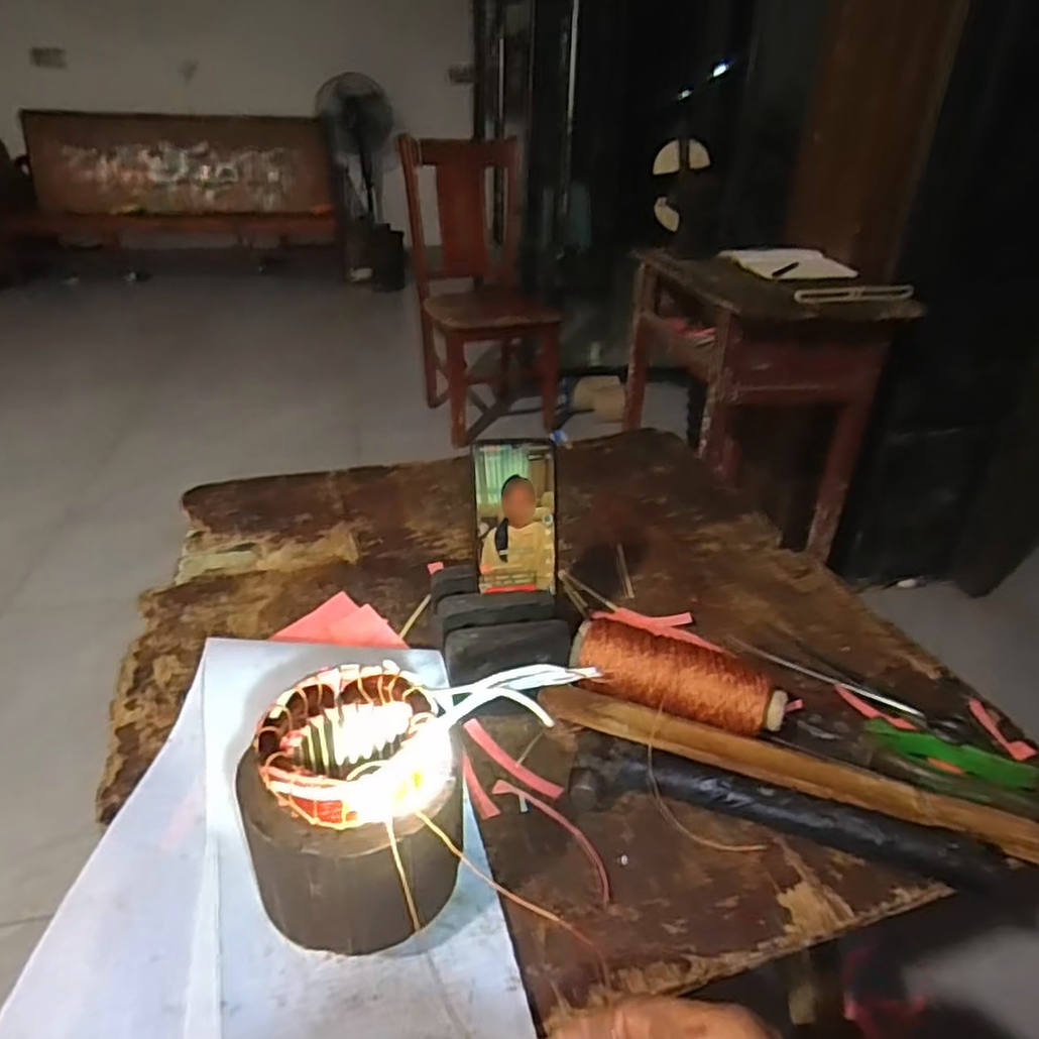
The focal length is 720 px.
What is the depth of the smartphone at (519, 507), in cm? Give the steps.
Edge pixels: (513, 439), (514, 590)
Physical size across the view ~ 13.5 cm
Size in the image = sqrt((514 - 513)**2 + (590 - 439)**2) = 151 px
Distance from the camera = focal length * physical size / size in the image = 720 * 13.5 / 151 = 64.4 cm
